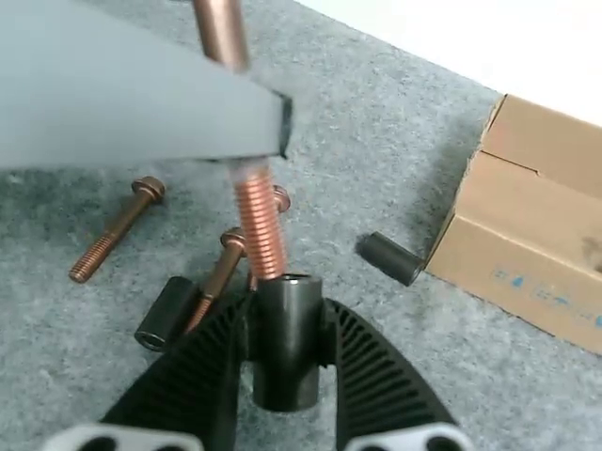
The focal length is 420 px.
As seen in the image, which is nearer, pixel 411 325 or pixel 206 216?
pixel 411 325

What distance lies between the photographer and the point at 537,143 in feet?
1.058

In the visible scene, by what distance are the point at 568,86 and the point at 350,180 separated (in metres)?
0.242

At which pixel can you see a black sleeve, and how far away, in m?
(285, 342), 0.108 m

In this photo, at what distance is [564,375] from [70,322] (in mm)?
250

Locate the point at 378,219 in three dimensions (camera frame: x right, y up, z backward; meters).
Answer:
(0.044, 0.004, -0.280)

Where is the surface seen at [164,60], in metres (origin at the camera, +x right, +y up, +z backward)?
(-0.021, 0.024, -0.061)

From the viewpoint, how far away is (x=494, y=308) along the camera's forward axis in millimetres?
244

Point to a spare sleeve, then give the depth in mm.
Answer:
(165, 312), 200 mm

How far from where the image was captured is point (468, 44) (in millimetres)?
420

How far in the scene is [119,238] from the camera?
0.774 feet

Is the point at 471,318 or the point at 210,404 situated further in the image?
the point at 471,318

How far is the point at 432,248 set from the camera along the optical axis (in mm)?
250

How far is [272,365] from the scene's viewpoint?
0.359ft

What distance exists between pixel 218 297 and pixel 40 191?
0.134 meters

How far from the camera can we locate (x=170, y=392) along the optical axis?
8.2 cm

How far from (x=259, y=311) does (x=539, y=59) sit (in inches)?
15.64

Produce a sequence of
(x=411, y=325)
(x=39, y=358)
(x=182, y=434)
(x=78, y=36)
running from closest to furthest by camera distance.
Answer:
(x=78, y=36) < (x=182, y=434) < (x=39, y=358) < (x=411, y=325)

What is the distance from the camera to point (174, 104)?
64mm
